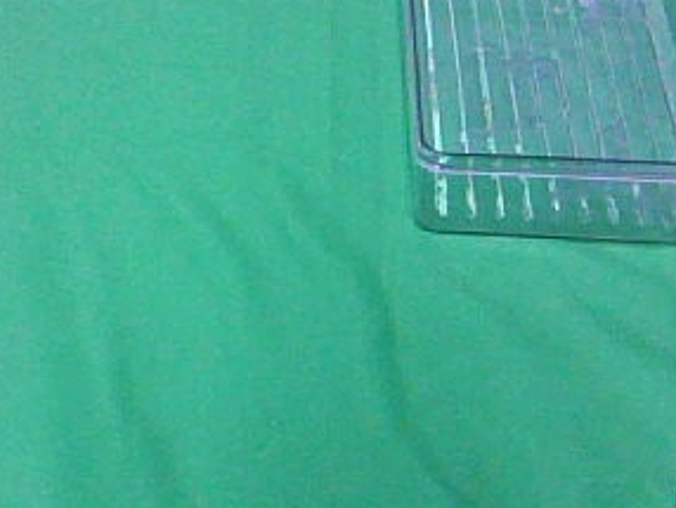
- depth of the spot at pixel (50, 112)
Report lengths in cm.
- The depth of the spot at pixel (50, 112) is 48.4 centimeters.
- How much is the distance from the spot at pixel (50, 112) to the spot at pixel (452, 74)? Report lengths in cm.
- The spot at pixel (50, 112) and the spot at pixel (452, 74) sit about 17.6 centimeters from each other.
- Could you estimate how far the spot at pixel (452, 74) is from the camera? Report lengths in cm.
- Relative to the camera, the spot at pixel (452, 74) sits at a depth of 51.8 centimeters.
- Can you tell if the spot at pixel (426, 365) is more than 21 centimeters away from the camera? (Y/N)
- Y.
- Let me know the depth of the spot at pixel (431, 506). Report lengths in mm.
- Looking through the camera, the spot at pixel (431, 506) is about 392 millimeters away.
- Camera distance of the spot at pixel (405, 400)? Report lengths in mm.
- Along the camera's viewing axis, the spot at pixel (405, 400) is 415 millimeters out.
